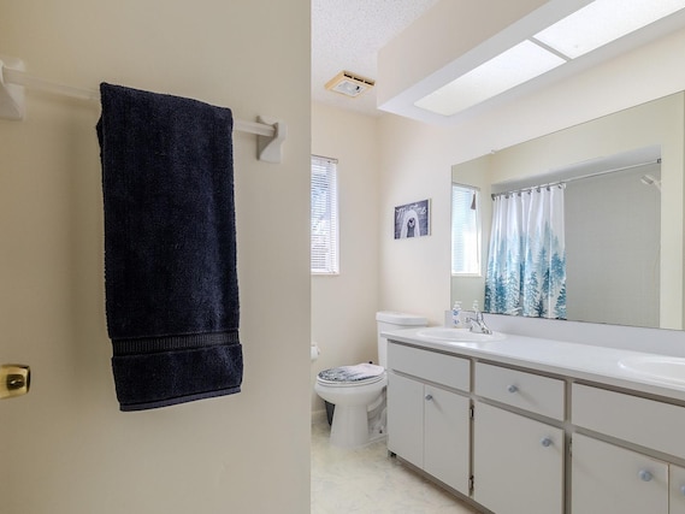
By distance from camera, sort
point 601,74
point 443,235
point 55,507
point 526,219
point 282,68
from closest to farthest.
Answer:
point 55,507 → point 282,68 → point 601,74 → point 526,219 → point 443,235

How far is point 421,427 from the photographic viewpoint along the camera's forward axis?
2010mm

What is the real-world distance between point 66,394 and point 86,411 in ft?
0.16

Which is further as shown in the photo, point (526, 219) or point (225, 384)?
point (526, 219)

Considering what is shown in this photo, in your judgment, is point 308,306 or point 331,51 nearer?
point 308,306

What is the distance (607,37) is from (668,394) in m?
1.43

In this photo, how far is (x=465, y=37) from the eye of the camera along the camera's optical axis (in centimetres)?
169

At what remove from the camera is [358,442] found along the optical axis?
2458 mm

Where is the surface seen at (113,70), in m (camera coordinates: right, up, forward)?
(-0.47, 0.39, 0.76)

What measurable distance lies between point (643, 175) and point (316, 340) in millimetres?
2229

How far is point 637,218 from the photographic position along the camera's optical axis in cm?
168

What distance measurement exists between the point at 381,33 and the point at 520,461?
2.28 meters

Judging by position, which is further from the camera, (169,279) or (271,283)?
(271,283)

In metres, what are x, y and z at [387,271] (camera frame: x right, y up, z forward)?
(0.38, -0.12, 3.11)

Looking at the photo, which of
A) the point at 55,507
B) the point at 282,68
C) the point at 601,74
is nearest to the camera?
the point at 55,507

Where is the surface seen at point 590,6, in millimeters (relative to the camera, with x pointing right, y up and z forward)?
(970, 979, 1409)

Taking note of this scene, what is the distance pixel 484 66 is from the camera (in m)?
1.84

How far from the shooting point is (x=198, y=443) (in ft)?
2.68

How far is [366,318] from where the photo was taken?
3103 millimetres

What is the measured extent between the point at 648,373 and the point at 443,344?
32.4 inches

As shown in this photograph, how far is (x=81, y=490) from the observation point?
704mm

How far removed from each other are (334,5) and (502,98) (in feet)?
3.39

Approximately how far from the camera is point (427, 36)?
1.90 metres
